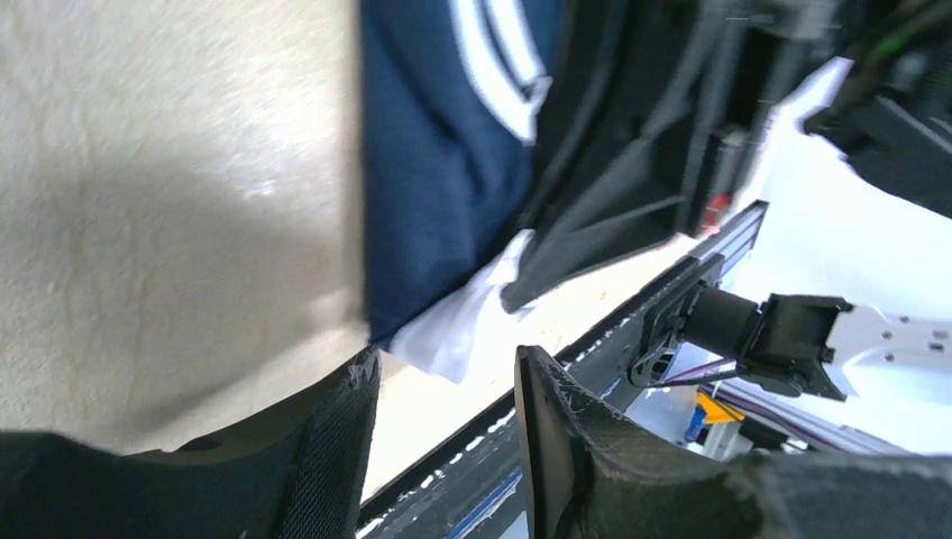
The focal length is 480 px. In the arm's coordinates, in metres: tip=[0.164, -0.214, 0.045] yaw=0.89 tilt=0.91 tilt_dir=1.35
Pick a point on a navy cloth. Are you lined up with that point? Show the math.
Navy cloth: at (447, 165)
Where the gripper would land if lowered vertically: (398, 323)
Offset right in the picture ≈ 0.021 m
Offset up in the picture ≈ 0.050 m
Picture right, in the arm's axes = (cos(yaw), sin(yaw)) = (cos(0.89), sin(0.89)) = (0.629, 0.777)
Picture up, in the arm's axes = (-sin(yaw), cos(yaw)) = (-0.777, 0.629)
Move = offset right × picture right + offset up × picture up = 0.021 × (0.629, 0.777) + 0.050 × (-0.777, 0.629) = (-0.026, 0.048) m
Goal = tip + move = (0.164, -0.214) + (-0.026, 0.048) = (0.138, -0.166) m
Distance to move = √((-0.026)² + 0.048²) = 0.055 m
Lined up (within 0.02 m)? 0.055 ≥ 0.02, so no
